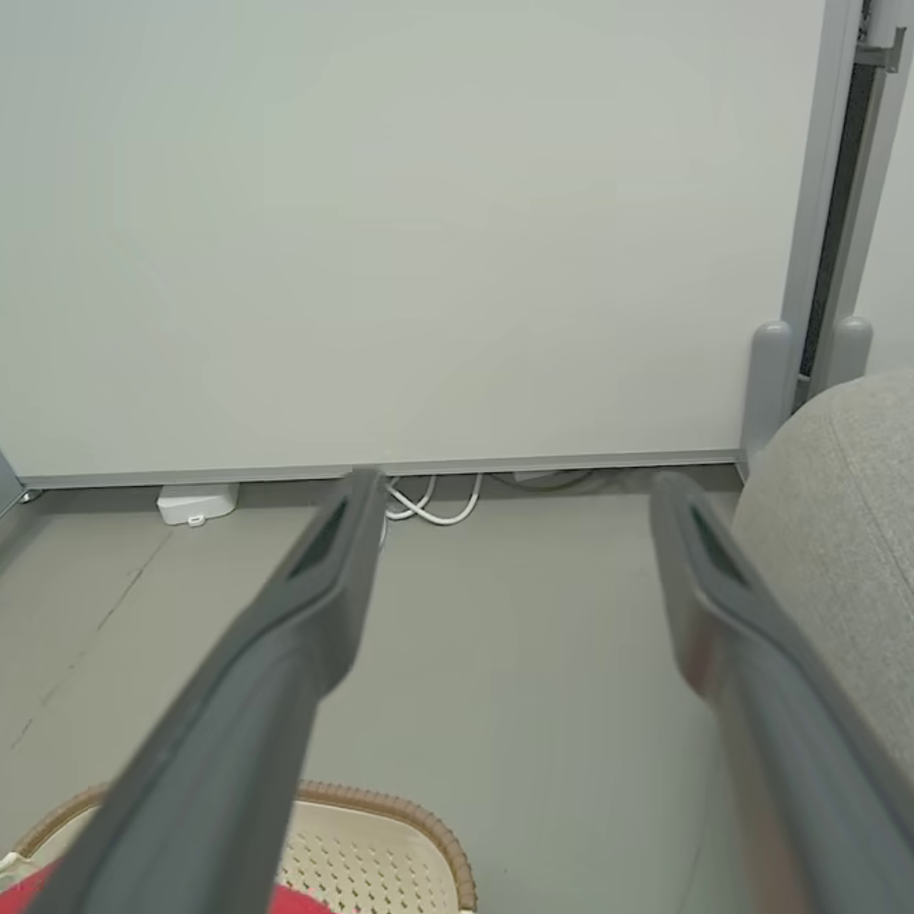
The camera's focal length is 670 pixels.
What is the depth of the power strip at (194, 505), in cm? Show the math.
Physical size ~ 9.7 cm
Edge pixels: (157, 507), (236, 504)
Apparent size = sqrt((236 - 157)**2 + (507 - 504)**2) = 79 px
Distance from the camera = focal length * physical size / apparent size = 670 * 9.7 / 79 = 82.3 cm
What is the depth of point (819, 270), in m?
0.680
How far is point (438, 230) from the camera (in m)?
0.650
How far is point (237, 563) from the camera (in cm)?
81.3
